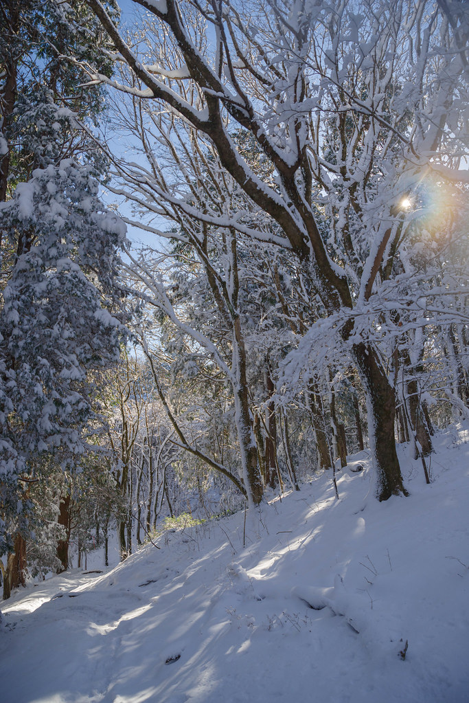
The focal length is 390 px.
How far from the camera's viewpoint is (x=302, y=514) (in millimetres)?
7133

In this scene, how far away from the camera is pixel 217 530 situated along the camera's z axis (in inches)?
392

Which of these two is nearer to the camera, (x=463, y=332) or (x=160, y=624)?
(x=160, y=624)

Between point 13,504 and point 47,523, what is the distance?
25.2 feet

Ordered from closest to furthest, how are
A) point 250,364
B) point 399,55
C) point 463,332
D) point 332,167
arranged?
point 399,55
point 332,167
point 463,332
point 250,364

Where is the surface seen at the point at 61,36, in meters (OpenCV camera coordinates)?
(-3.70, -6.73, 8.27)

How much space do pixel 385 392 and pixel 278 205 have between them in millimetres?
3009

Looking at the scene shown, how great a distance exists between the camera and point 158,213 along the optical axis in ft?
29.8

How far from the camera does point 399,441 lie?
12.0 m

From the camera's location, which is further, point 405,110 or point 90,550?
point 90,550

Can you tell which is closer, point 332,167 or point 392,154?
point 392,154

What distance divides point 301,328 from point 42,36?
8.86m

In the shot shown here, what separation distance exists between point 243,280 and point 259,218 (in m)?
3.87

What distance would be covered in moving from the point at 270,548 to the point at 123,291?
249 inches

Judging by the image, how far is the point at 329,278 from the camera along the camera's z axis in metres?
5.45

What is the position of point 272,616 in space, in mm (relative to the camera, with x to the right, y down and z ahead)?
(341, 2391, 3486)

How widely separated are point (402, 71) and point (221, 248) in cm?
571

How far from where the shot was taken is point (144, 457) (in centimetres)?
2128

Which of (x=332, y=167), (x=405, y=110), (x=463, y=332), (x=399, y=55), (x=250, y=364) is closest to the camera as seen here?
(x=405, y=110)

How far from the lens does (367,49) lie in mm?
3666

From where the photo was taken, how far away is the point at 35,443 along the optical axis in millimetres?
7156

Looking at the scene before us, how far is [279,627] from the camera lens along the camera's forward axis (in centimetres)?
327

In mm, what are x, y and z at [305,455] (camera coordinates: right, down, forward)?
(4856, 7166, 26531)
